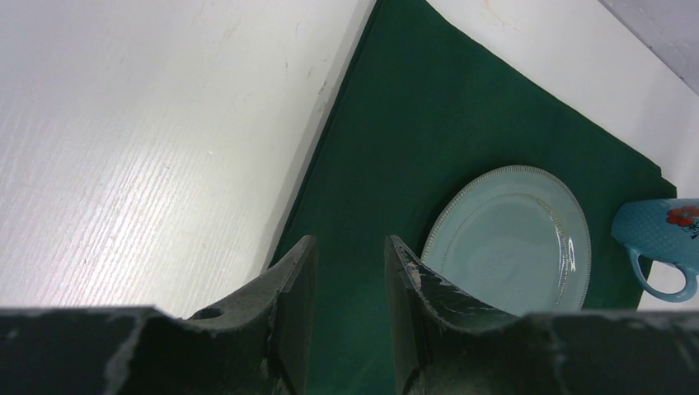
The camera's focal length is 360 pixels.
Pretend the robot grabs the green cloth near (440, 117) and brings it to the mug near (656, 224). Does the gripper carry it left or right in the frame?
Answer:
right
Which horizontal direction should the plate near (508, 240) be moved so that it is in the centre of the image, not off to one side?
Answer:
left
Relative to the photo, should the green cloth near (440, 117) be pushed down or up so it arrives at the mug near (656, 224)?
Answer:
down
